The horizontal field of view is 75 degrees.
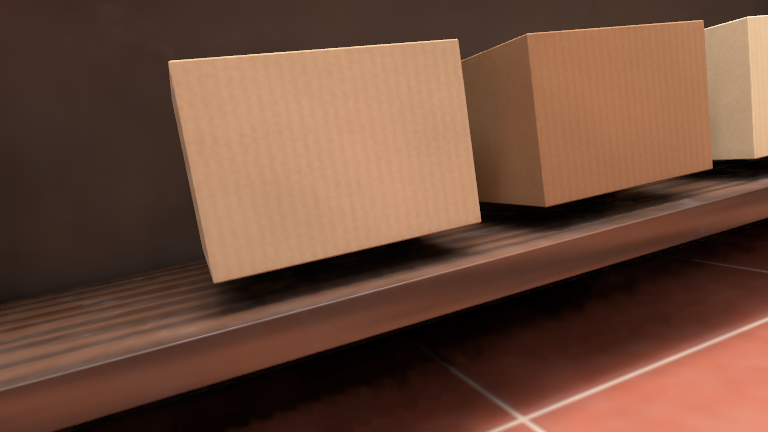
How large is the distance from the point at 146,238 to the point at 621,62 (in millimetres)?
633

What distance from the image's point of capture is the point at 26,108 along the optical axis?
2.054 feet

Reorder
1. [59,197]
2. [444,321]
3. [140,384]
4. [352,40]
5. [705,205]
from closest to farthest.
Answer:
[140,384] < [705,205] < [59,197] < [352,40] < [444,321]

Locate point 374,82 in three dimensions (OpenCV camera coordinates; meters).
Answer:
(-0.009, -0.120, 0.452)

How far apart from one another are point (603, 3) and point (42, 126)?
94.8cm

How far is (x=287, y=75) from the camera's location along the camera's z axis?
0.423m

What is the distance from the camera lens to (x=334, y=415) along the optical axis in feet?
2.001

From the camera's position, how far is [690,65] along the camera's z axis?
23.57 inches

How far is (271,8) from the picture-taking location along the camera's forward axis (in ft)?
2.387

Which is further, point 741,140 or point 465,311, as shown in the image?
point 465,311

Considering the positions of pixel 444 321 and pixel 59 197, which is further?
pixel 444 321

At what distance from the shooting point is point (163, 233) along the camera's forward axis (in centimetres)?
69.5

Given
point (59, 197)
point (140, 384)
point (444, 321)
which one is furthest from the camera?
point (444, 321)

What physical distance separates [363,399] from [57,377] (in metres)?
0.371

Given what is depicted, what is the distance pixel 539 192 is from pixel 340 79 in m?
0.246

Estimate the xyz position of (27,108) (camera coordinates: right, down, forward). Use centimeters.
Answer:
(-44.3, -13.3, 62.6)

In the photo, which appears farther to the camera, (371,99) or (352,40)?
(352,40)

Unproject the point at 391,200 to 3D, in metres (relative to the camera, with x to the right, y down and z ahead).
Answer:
(0.007, -0.014, 0.467)

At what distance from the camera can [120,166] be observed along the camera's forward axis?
0.669 metres

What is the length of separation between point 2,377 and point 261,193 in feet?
0.737

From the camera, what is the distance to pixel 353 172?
45.1 centimetres

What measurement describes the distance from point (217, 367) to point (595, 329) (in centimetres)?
56.2

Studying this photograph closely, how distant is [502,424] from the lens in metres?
0.538
